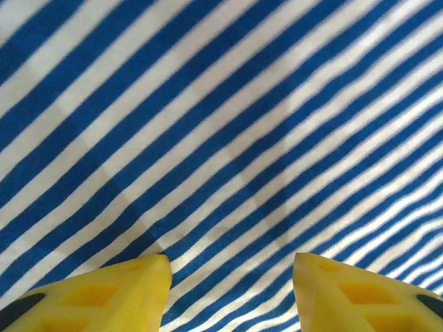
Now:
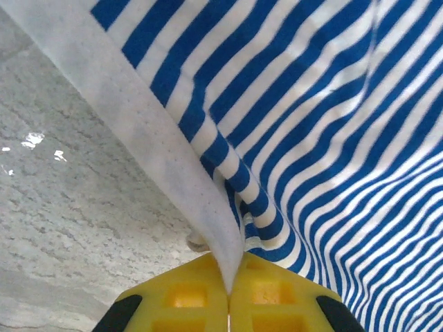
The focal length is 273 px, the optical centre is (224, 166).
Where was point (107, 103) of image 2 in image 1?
out of view
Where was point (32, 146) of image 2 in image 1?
out of view
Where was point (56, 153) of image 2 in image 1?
out of view
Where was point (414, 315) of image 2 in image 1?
out of view
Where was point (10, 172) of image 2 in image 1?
out of view
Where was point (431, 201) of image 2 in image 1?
out of view
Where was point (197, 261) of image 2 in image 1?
on the gripper
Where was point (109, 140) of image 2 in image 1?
out of view
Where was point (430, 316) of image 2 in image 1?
out of view
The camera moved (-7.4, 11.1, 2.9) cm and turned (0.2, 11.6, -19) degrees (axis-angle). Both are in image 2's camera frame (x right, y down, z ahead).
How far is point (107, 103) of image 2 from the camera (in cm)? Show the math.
Match in image 1: out of view, so can't triangulate
Depth ≈ 7.1 cm
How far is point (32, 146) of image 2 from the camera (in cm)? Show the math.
Match in image 1: out of view, so can't triangulate
Depth ≈ 7.7 cm
